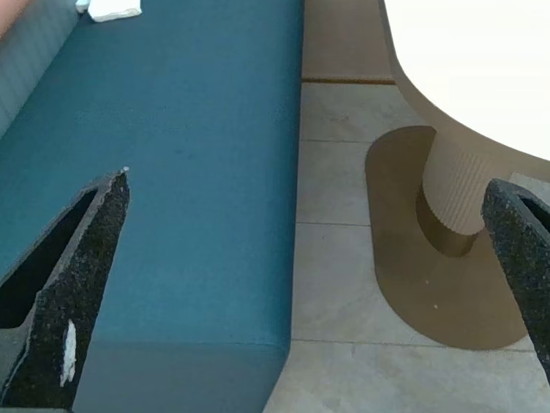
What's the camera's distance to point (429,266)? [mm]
1110 mm
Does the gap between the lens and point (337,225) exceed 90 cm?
Yep
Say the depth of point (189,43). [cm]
97.2 cm
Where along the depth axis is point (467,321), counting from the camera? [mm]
1020 mm
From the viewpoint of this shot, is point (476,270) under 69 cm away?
Nope
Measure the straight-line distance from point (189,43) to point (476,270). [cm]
80.6 cm
